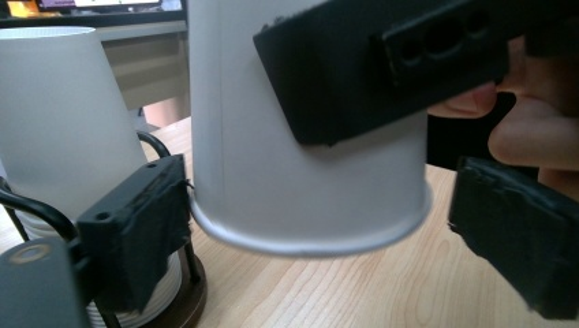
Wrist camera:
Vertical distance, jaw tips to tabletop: 0.149 m
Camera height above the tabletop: 0.212 m
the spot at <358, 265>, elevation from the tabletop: 0.000 m
